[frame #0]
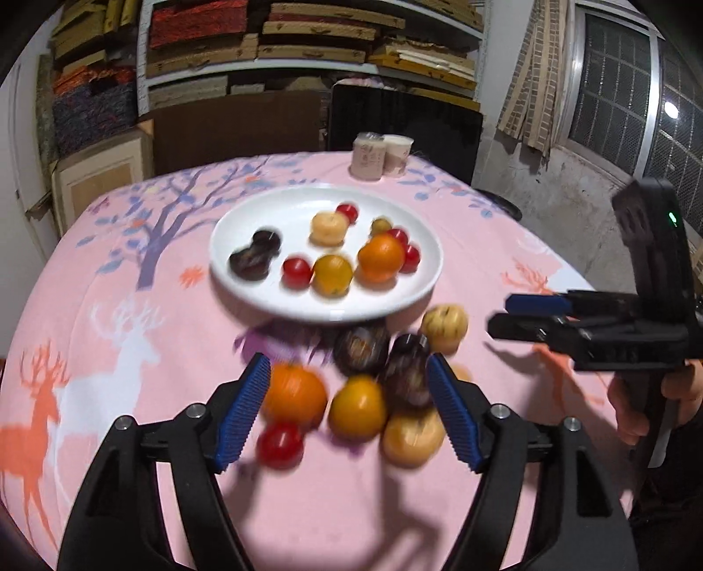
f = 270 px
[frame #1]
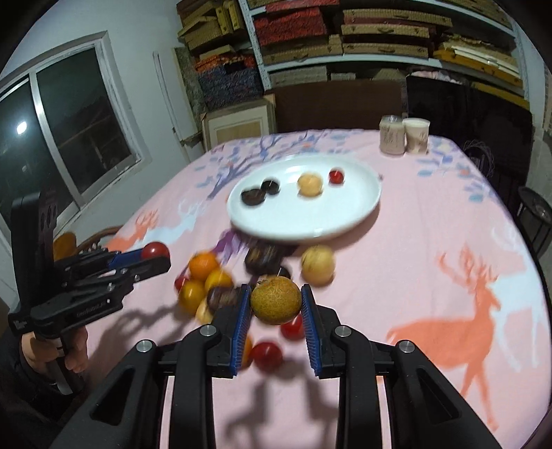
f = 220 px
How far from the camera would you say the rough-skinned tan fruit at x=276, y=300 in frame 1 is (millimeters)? 106 mm
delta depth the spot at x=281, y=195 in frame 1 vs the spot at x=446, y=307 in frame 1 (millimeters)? 227 mm
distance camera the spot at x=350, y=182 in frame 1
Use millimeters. 373 mm
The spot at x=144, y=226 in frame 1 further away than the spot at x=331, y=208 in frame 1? yes
